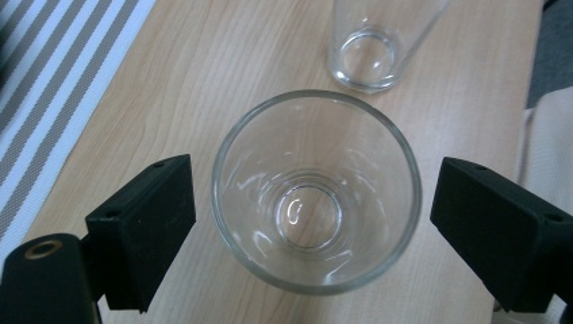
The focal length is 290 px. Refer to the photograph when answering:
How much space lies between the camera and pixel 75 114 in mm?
222

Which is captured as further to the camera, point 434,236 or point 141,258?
point 434,236

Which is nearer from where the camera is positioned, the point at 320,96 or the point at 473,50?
the point at 320,96

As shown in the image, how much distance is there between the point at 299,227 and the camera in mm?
191

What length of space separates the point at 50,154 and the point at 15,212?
0.045 meters

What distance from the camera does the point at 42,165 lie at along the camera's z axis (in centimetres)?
21.2

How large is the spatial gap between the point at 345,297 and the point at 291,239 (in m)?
0.048

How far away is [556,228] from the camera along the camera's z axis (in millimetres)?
62

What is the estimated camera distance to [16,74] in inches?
9.20

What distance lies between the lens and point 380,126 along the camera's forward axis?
98mm

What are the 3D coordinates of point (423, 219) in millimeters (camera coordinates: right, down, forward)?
(89, 37, 190)

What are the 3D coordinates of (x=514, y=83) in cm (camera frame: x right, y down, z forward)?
(16.4, -5.7, 21.0)

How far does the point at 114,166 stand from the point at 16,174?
0.072m

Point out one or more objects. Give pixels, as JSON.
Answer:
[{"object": "empty clear glass", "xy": [315, 203]}]

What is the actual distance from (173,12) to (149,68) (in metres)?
0.054

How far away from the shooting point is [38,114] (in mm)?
224

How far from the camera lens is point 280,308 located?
18.0 centimetres

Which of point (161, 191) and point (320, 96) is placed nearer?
point (161, 191)
